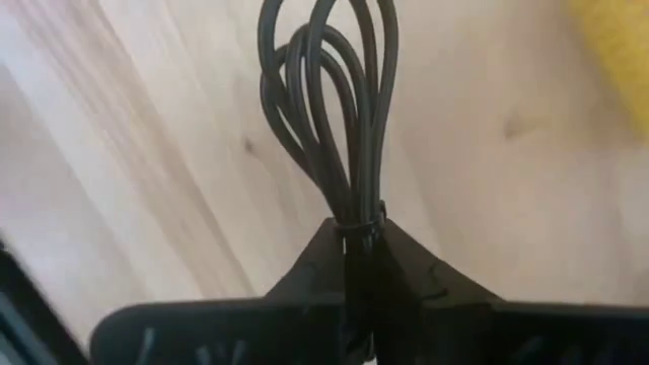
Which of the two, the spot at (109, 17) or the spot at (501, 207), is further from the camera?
the spot at (501, 207)
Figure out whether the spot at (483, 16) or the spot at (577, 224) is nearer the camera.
the spot at (483, 16)
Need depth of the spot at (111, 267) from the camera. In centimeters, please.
15.6 cm
